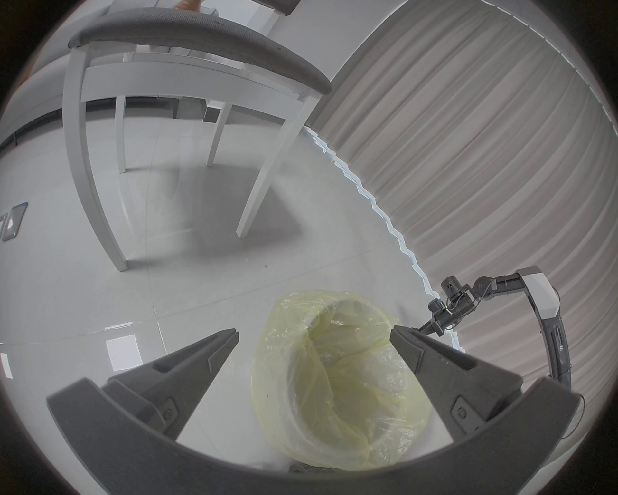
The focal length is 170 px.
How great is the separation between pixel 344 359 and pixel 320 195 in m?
0.82

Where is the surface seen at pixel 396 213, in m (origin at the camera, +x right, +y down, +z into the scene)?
(0.728, -0.291, 1.285)

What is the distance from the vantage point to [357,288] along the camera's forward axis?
0.66m

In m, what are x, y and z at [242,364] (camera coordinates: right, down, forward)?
(-0.148, 0.256, 0.307)

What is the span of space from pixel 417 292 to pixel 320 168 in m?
1.13

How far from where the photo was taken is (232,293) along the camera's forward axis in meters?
0.39

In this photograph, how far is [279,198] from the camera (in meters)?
0.70

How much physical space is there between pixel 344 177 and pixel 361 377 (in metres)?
1.47

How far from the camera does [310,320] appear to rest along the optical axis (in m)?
0.19

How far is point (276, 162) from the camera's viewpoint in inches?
12.46

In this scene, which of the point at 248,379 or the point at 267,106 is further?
the point at 248,379

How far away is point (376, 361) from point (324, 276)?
1.168 feet

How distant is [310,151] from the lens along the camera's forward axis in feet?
4.28

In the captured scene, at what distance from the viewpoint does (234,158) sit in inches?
27.17

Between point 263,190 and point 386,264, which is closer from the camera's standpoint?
point 263,190

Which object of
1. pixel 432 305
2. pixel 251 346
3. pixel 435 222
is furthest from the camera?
pixel 435 222

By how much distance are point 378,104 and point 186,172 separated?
1597 millimetres

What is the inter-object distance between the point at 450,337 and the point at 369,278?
3.384 feet

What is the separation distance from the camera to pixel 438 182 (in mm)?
992

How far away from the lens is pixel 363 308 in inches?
10.36

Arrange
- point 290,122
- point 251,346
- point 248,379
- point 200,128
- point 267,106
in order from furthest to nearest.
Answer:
point 200,128 > point 251,346 > point 248,379 > point 290,122 > point 267,106

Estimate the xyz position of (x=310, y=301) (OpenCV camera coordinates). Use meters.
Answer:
(0.001, 0.069, 0.215)

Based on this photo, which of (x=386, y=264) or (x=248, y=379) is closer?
(x=248, y=379)
